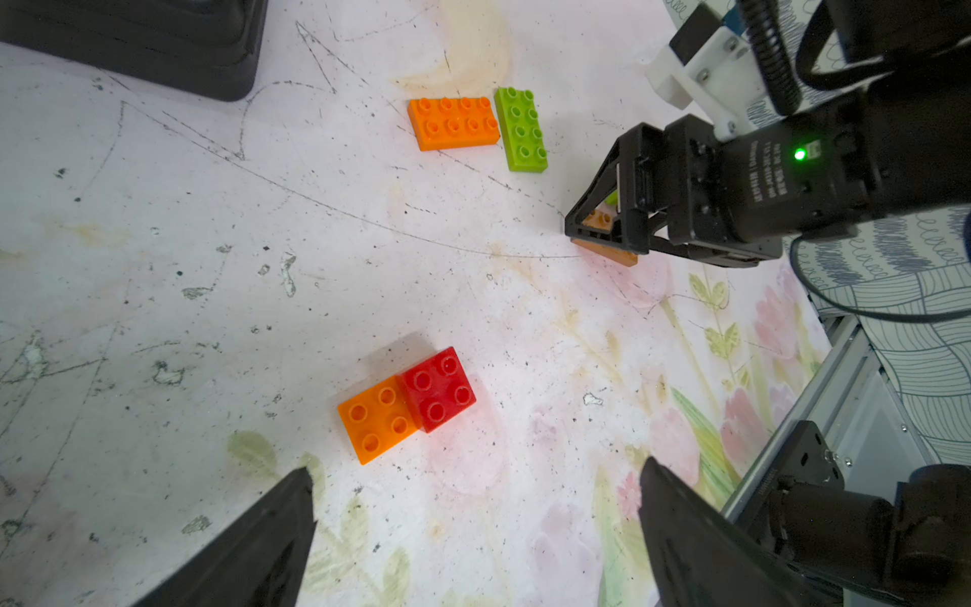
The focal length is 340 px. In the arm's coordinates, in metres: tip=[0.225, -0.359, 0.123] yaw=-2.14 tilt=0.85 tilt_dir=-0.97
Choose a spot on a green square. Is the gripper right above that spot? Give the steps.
Green square: at (514, 102)
Going straight down, the gripper lands at: (399, 447)
Offset right in the picture: about 0.073 m
Offset up in the picture: about 0.239 m
Picture right, in the arm's axes = (cos(yaw), sin(yaw)) = (cos(-2.14), sin(-2.14)) = (-0.539, -0.842)
Picture up, in the arm's axes = (-sin(yaw), cos(yaw)) = (0.842, -0.539)
Move = offset right * picture right + offset up * picture up = 0.073 * (-0.539, -0.842) + 0.239 * (0.842, -0.539) = (0.162, -0.190) m
Goal = tip + move = (0.225, -0.359) + (0.162, -0.190) = (0.387, -0.549) m
Distance to move = sqrt(0.162^2 + (-0.190)^2) = 0.250 m
Lined up (within 0.02 m)? 0.250 >= 0.02, so no
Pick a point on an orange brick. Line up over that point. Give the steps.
Orange brick: at (450, 123)
Going straight down, the gripper lands at: (399, 447)
Offset right in the picture: about 0.019 m
Offset up in the picture: about 0.197 m
Picture right, in the arm's axes = (cos(yaw), sin(yaw)) = (cos(-2.14), sin(-2.14)) = (-0.539, -0.842)
Picture up, in the arm's axes = (-sin(yaw), cos(yaw)) = (0.842, -0.539)
Move = offset right * picture right + offset up * picture up = 0.019 * (-0.539, -0.842) + 0.197 * (0.842, -0.539) = (0.156, -0.122) m
Goal = tip + move = (0.225, -0.359) + (0.156, -0.122) = (0.381, -0.481) m
Distance to move = sqrt(0.156^2 + (-0.122)^2) = 0.198 m
Lined up before moving (within 0.02 m)? 0.198 >= 0.02, so no
